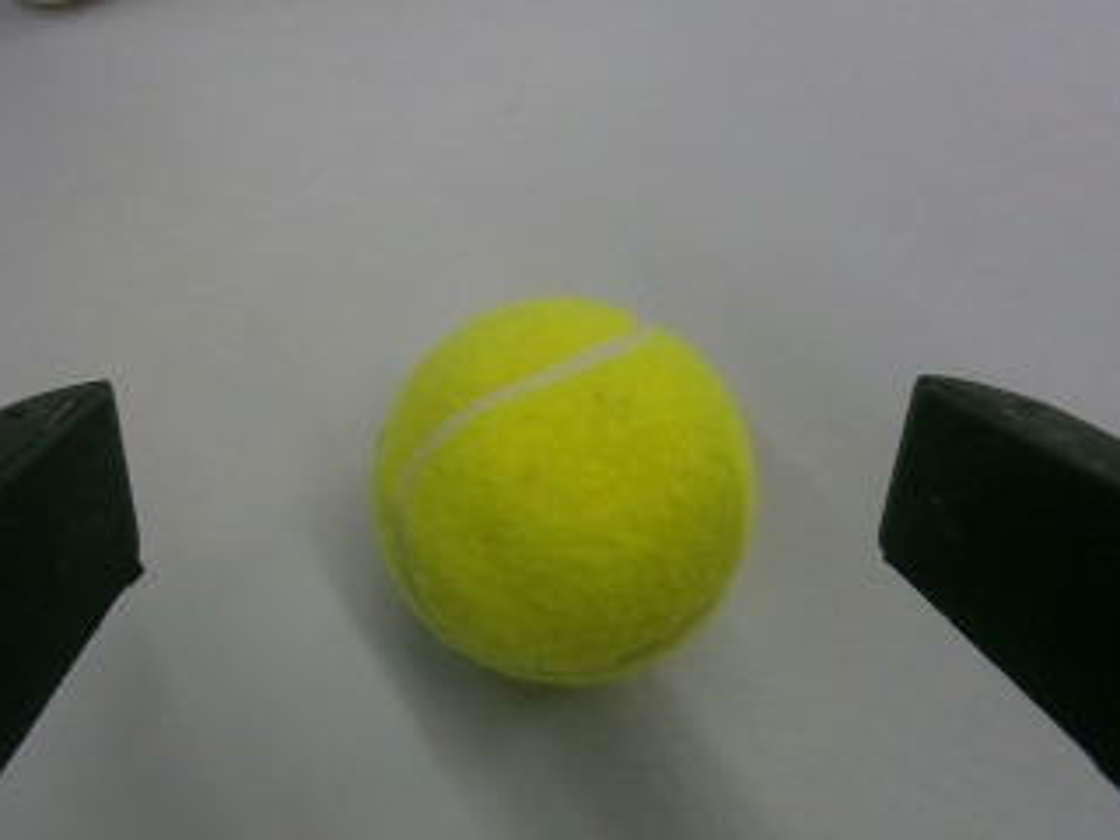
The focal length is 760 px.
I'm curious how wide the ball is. Around 0.059 m across.
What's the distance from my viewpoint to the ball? Somewhere near 0.106 m.
